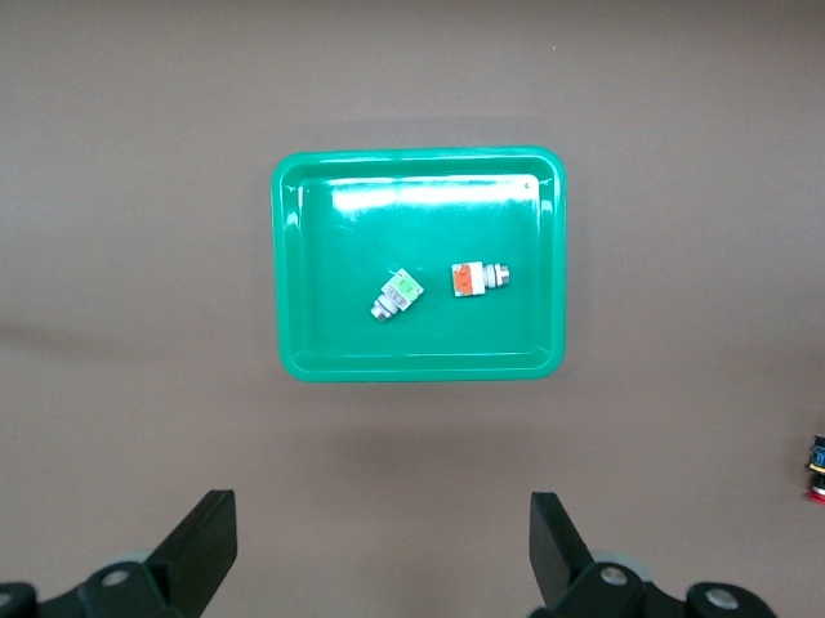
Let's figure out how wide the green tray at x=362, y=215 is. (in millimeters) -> 329 millimeters
